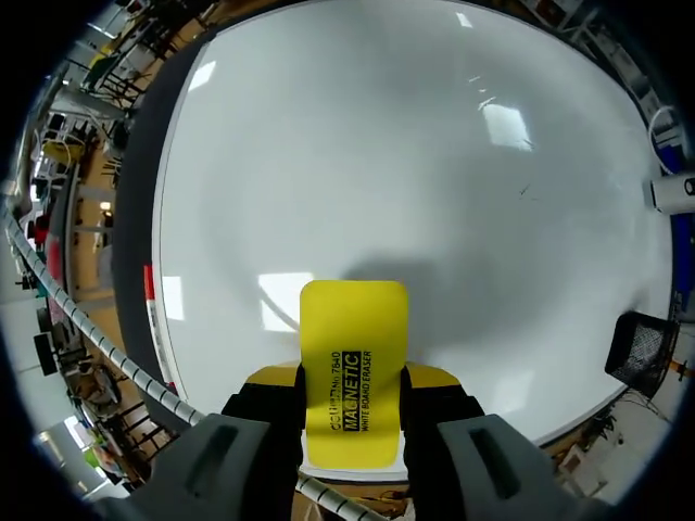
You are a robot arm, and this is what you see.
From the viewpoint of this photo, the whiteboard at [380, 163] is 0.144 m away.
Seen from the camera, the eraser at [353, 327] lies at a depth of 0.091 m.
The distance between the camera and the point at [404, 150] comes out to 0.142 m.
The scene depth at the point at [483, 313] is 0.140 m.
